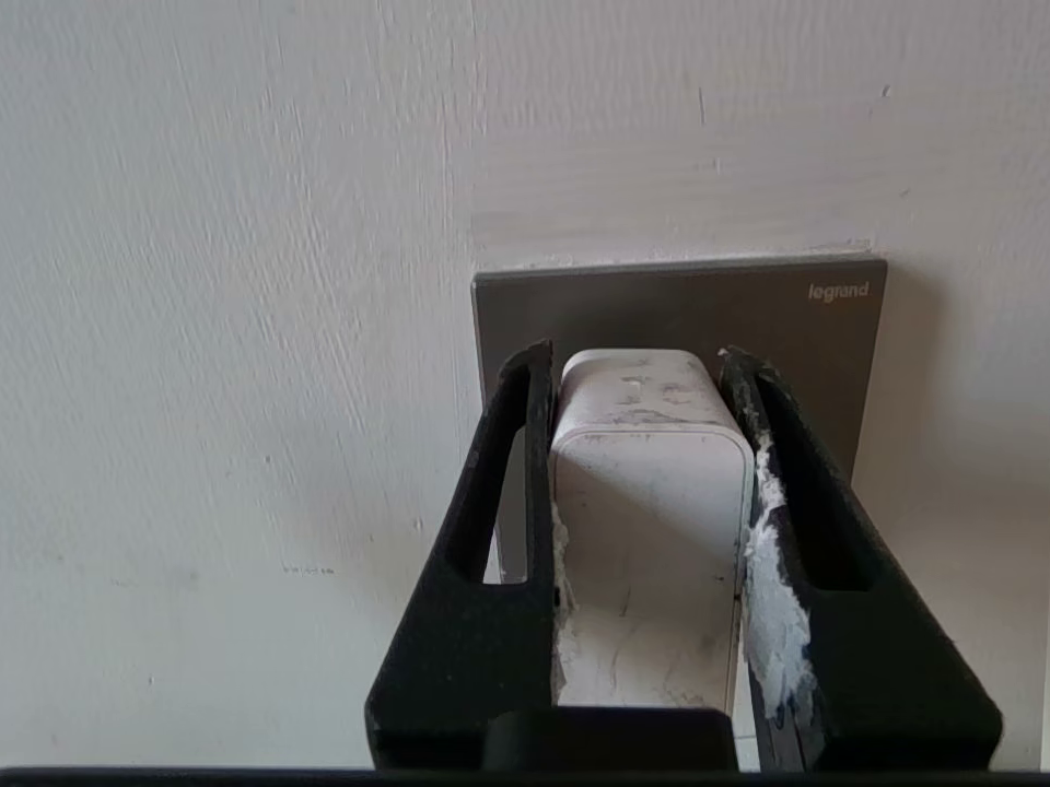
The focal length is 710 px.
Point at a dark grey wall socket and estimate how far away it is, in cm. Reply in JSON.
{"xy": [805, 317], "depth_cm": 14.9}
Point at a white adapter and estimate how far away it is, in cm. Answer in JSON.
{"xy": [648, 493], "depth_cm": 9.5}
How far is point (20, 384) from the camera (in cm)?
15.6
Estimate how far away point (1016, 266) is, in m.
0.15
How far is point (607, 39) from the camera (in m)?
0.13
